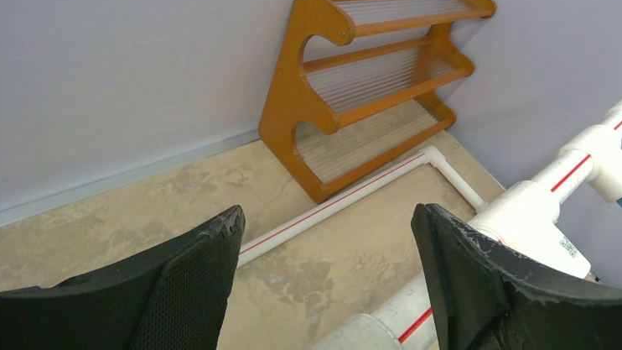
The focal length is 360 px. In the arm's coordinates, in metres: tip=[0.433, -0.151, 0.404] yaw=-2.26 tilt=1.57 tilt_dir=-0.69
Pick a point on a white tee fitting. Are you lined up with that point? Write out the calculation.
White tee fitting: pixel (618, 175)
Going straight down, the gripper lands: below the picture
Error right in the picture ≈ 0.237 m
Error up in the picture ≈ 0.095 m
Picture right, in the arm's axes = (cos(yaw), sin(yaw)) = (cos(-2.26), sin(-2.26)) = (-0.636, -0.772)
Picture up, in the arm's axes = (-sin(yaw), cos(yaw)) = (0.772, -0.636)
Move = error right × picture right + error up × picture up = 0.237 × (-0.636, -0.772) + 0.095 × (0.772, -0.636) = (-0.077, -0.243) m
Target = tip + move = (0.433, -0.151) + (-0.077, -0.243) = (0.356, -0.394) m
Length of the move = √((-0.077)² + (-0.243)²) = 0.255 m
Lined up (within 0.02 m)? 0.255 ≥ 0.02, so no
